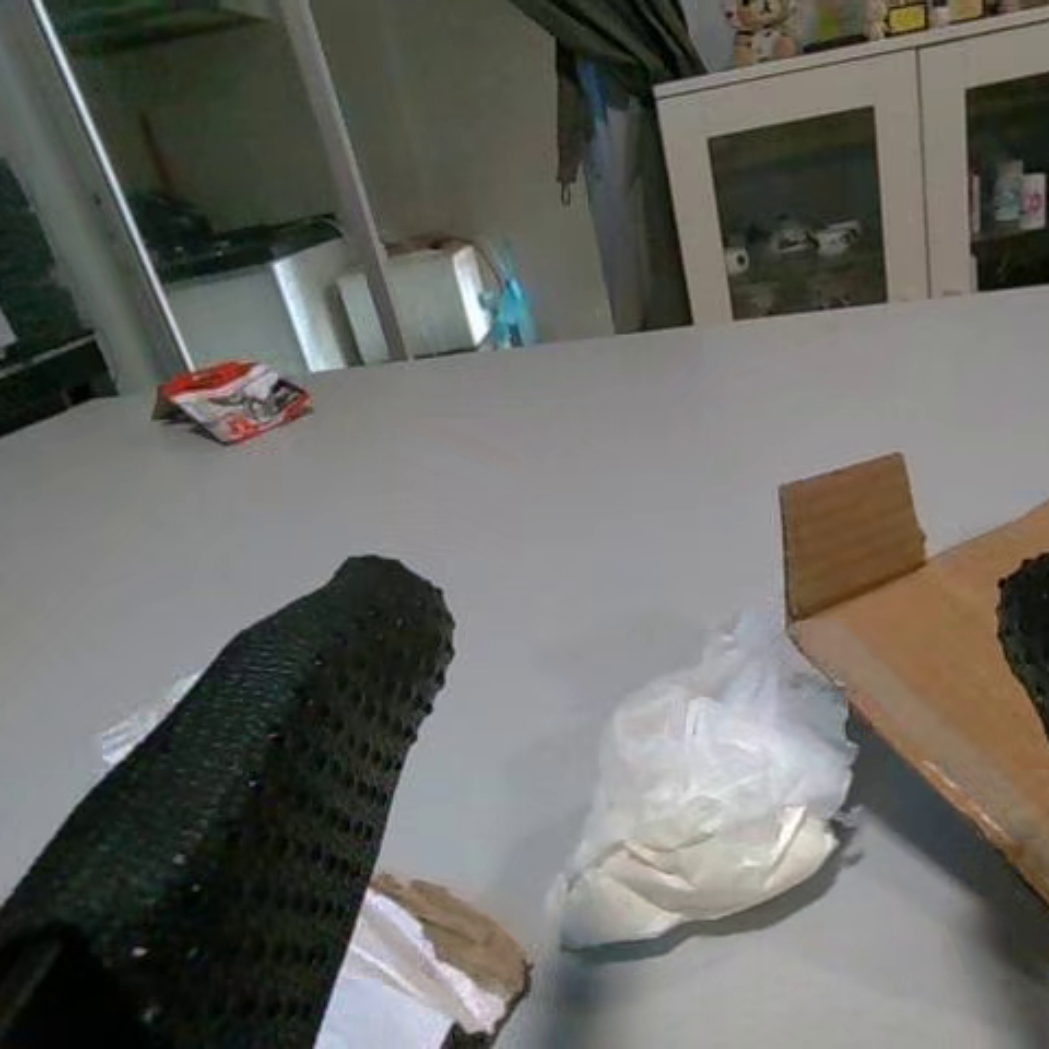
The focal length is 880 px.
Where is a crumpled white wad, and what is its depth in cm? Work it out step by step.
Location: (706, 811)
Endpoints: (547, 906), (841, 702)
Size in the image = sqrt((841 - 547)^2 + (906 - 702)^2) = 358 px
Real size ≈ 6.8 cm
Depth = focal length * real size / size in the image = 880 * 6.8 / 358 = 16.7 cm
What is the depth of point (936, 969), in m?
0.15
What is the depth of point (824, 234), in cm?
121.0
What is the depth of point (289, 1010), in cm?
6.6
